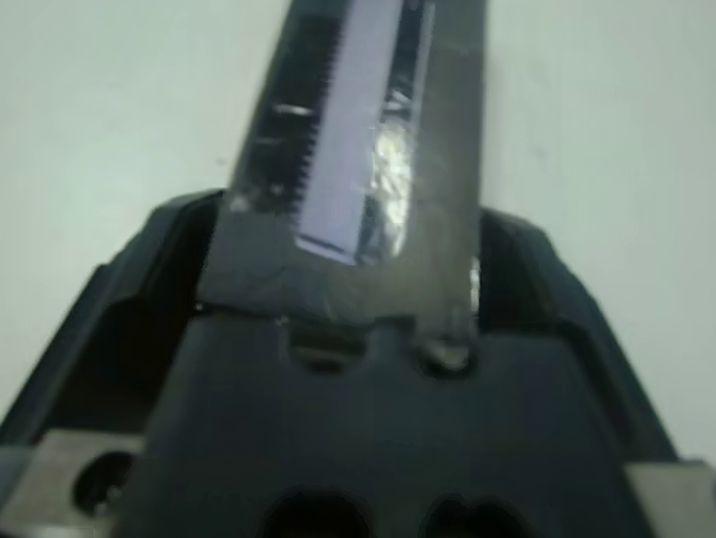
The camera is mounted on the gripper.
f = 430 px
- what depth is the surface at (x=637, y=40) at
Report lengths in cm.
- Roughly 15.8 centimeters
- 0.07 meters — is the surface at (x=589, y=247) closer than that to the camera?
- No
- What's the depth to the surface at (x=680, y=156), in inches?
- Roughly 5.7 inches
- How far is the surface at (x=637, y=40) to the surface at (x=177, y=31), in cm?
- Roughly 16.6 centimeters
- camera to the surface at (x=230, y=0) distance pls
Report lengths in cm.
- Roughly 14.6 centimeters
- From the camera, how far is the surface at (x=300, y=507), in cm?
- Roughly 4.3 centimeters
